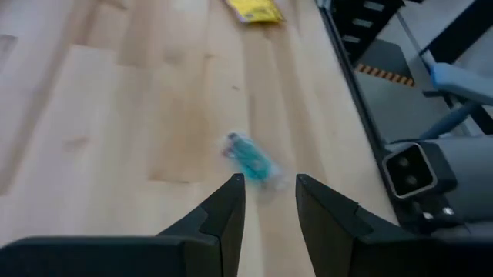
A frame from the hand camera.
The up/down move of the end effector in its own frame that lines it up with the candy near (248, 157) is 3 cm down.
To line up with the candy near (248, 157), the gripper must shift left.
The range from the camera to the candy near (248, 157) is 22 cm.
